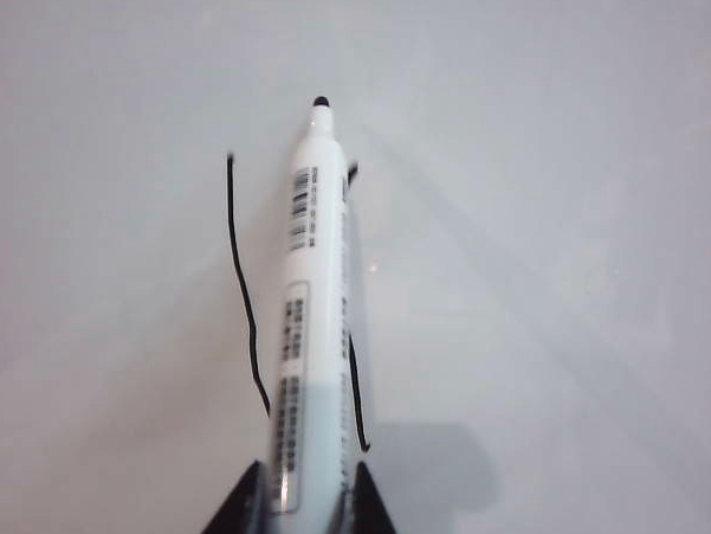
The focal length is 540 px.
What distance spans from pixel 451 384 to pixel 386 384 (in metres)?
0.026

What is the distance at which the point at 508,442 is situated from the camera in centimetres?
20.3

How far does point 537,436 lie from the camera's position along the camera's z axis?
19.9cm

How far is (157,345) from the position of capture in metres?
0.239

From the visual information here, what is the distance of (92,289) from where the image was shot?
0.800 ft

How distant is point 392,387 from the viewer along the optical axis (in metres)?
0.214

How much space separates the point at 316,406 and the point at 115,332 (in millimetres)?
172

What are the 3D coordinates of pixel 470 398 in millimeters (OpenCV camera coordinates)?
(44, 50, 206)

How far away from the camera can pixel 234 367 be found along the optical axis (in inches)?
9.18

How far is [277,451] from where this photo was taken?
0.097 metres

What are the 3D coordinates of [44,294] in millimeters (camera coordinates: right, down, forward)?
(-144, 13, 251)

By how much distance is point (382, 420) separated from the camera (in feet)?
0.710

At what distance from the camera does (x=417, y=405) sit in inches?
8.32

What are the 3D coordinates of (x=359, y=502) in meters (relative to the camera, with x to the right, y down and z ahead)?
(0.001, 0.037, 0.085)

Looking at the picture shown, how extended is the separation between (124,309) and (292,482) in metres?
0.175
